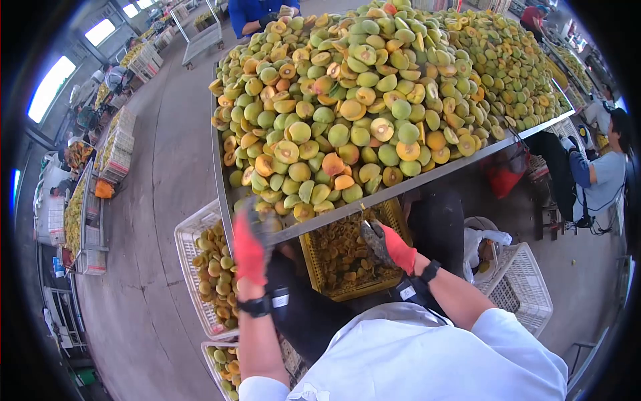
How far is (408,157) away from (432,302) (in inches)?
13.55

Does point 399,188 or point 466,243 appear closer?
point 399,188

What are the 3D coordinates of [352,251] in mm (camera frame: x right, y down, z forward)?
(96, 162, 774)

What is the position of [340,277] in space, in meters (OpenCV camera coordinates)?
(0.049, 0.266, 0.764)

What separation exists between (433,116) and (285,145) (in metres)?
0.40

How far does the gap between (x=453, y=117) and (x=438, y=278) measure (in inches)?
16.89

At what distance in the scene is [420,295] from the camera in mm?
348

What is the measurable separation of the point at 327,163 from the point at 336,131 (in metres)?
0.08

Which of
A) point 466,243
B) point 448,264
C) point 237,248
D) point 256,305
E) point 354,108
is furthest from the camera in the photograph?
point 466,243

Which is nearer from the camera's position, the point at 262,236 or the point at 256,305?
the point at 256,305

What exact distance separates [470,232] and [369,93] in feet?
1.78

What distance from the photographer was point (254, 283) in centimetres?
33.5

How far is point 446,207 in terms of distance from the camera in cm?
42.2

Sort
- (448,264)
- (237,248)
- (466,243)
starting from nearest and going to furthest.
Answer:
(237,248) < (448,264) < (466,243)

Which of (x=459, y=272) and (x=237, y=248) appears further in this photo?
(x=459, y=272)

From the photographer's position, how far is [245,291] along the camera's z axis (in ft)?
1.06

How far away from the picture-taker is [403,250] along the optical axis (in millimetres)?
387

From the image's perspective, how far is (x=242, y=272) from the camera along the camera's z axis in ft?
1.11

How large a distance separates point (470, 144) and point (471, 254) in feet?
1.19

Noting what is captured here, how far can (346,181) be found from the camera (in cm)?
50.1

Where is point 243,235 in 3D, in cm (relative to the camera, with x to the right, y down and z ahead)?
(-16.0, 5.0, 36.4)

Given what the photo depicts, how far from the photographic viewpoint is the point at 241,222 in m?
0.38

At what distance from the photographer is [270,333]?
12.93 inches
